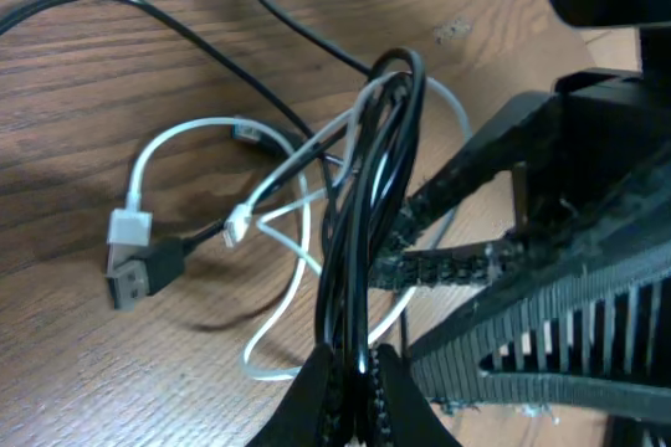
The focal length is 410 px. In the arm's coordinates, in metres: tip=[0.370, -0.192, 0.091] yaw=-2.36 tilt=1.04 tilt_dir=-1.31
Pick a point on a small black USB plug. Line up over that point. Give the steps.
Small black USB plug: at (143, 276)
Spot straight below the gripper: (351, 366)
Gap right in the image ≈ -0.029 m
Gap up in the image ≈ 0.035 m
Image right, in the arm's axes = (cos(yaw), sin(yaw)) = (cos(-2.36), sin(-2.36)) = (-0.710, -0.704)
Image up, in the arm's axes = (-sin(yaw), cos(yaw)) = (0.704, -0.710)
Move = gap right * image right + gap up * image up = -0.029 * (-0.710, -0.704) + 0.035 * (0.704, -0.710) = (0.045, -0.004) m
Target = tip + move = (0.370, -0.192) + (0.045, -0.004) = (0.415, -0.196) m
Distance to move = sqrt(0.045^2 + (-0.004)^2) = 0.045 m
Already lined up (within 0.02 m)? 0.045 >= 0.02, so no
